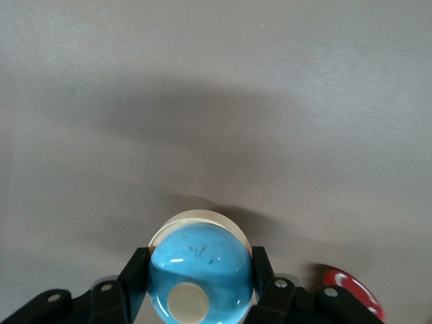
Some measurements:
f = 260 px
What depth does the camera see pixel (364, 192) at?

165 mm

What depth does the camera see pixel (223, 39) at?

155 mm

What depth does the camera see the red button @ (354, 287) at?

167 mm

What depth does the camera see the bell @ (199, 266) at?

123 mm

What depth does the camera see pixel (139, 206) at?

187 mm

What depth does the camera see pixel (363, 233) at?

171 mm

